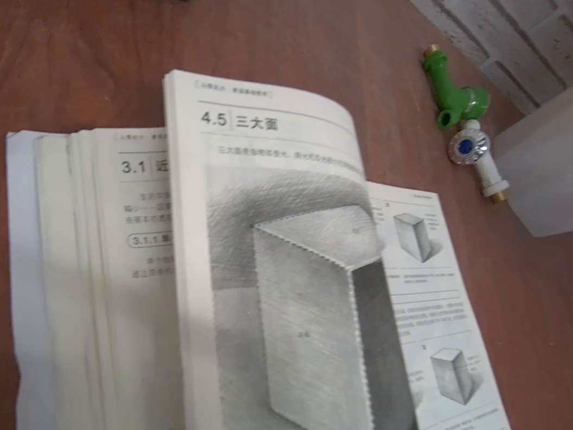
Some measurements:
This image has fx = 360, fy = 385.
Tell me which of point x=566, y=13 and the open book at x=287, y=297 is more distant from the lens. Point x=566, y=13.
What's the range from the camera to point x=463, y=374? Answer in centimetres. ~30.2 centimetres.
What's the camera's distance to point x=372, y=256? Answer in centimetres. ~18.4 centimetres.
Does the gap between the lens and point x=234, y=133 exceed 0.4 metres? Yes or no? No.
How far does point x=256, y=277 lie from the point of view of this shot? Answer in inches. ~5.6 inches.
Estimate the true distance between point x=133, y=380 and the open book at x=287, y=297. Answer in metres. ~0.079 metres.
